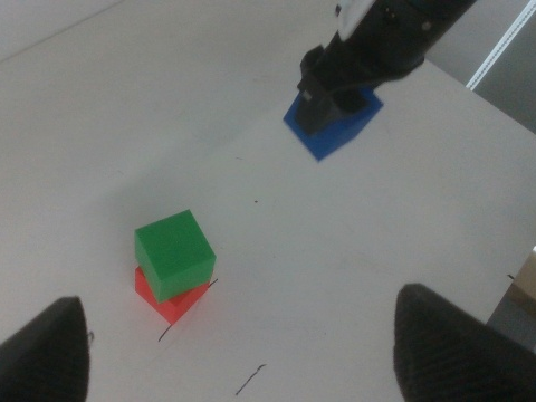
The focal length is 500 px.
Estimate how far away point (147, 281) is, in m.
0.45
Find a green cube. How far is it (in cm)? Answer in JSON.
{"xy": [174, 251], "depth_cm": 40.7}
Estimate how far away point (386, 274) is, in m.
0.54
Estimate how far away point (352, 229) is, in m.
0.57
